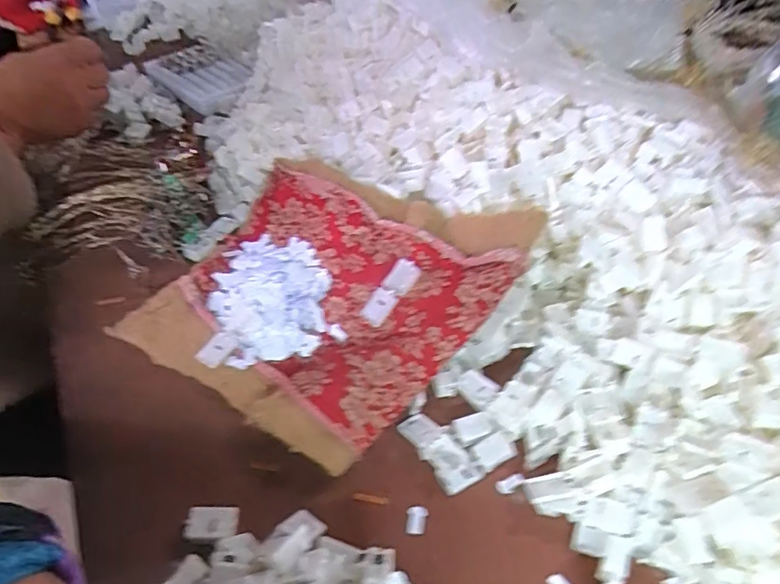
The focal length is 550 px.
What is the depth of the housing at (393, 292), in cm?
42.7
